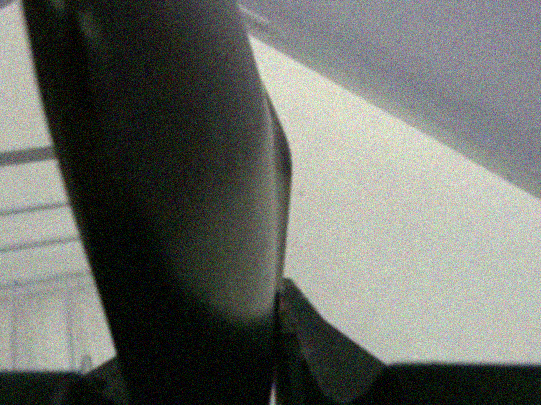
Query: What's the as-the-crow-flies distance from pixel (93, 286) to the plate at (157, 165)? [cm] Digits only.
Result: 28.4
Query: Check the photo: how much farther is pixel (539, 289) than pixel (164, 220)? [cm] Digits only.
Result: 31.4
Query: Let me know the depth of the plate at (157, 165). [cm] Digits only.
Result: 6.1
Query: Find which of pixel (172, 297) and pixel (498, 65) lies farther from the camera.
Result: pixel (498, 65)
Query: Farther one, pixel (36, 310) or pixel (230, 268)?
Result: pixel (36, 310)
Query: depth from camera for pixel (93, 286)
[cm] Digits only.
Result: 32.1
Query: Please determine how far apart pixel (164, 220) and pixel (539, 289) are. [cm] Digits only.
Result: 37.9
